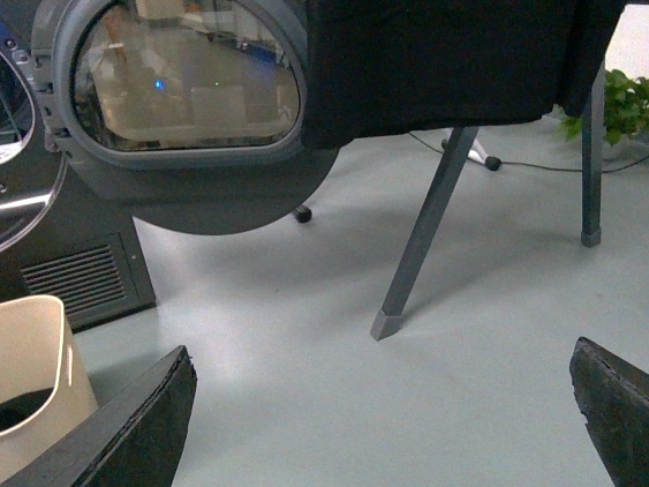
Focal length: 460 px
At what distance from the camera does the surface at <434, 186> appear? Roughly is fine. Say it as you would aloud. Eighty centimetres
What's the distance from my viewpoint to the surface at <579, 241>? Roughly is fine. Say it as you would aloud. One hundred twenty-eight centimetres
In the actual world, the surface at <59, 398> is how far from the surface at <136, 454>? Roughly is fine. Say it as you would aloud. Sixty-five centimetres
